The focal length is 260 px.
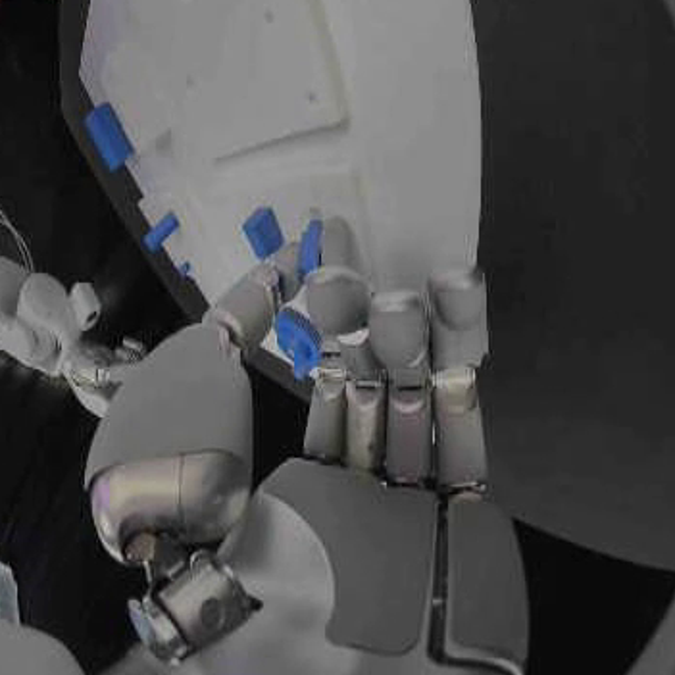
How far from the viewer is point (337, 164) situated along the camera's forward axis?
0.105 meters

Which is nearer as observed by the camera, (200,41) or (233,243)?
(200,41)

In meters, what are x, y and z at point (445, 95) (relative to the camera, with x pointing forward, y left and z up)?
(0.072, -0.041, 0.066)

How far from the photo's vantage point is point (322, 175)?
0.109 m

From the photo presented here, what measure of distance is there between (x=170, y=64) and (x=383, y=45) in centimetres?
13.2

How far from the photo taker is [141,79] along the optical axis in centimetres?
11.6

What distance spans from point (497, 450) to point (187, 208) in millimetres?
332

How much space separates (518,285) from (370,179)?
80 millimetres

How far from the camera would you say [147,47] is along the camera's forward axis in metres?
0.095

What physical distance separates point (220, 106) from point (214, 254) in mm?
149

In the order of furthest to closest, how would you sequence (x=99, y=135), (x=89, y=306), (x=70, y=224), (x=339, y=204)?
(x=70, y=224) → (x=89, y=306) → (x=99, y=135) → (x=339, y=204)

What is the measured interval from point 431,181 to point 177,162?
0.653ft

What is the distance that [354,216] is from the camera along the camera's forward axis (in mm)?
116

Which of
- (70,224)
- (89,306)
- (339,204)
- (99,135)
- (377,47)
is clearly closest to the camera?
(377,47)

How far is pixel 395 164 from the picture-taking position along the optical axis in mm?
99

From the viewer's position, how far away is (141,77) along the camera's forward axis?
115 millimetres

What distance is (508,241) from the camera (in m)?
0.097

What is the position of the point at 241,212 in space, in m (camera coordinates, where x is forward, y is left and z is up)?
(0.162, 0.066, 0.069)

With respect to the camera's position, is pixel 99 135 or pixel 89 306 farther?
pixel 89 306

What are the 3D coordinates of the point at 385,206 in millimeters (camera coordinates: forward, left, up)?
(114, -23, 48)

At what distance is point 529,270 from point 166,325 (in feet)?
4.352

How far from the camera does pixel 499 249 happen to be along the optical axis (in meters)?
0.102

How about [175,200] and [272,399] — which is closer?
[175,200]
